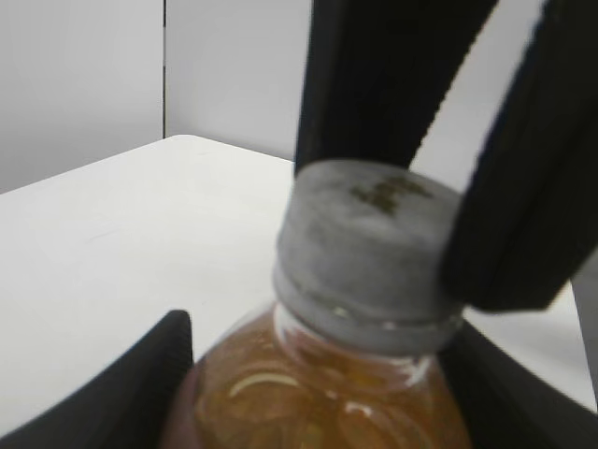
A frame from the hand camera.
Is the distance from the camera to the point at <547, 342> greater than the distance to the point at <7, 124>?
No

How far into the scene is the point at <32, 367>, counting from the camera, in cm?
30.0 centimeters

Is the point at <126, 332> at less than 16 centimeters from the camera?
No

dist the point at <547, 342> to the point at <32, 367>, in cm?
38.9 centimeters

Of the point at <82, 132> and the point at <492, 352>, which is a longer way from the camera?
The point at <82, 132>

